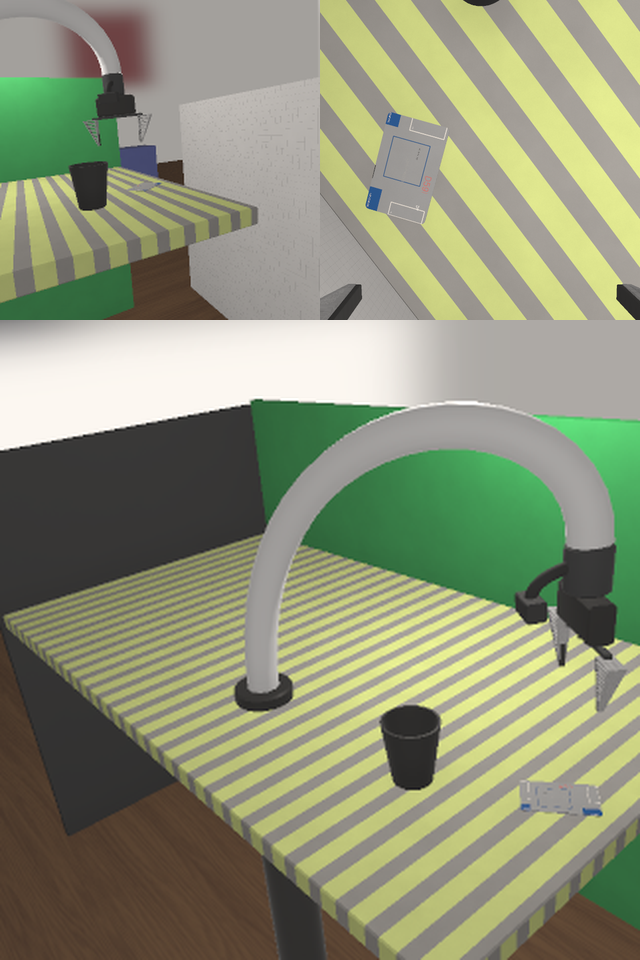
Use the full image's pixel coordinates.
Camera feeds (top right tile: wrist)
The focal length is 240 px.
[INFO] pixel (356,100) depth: 0.195 m
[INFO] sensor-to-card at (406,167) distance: 0.198 m
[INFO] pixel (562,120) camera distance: 0.198 m
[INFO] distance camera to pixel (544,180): 0.201 m
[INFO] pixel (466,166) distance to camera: 0.200 m
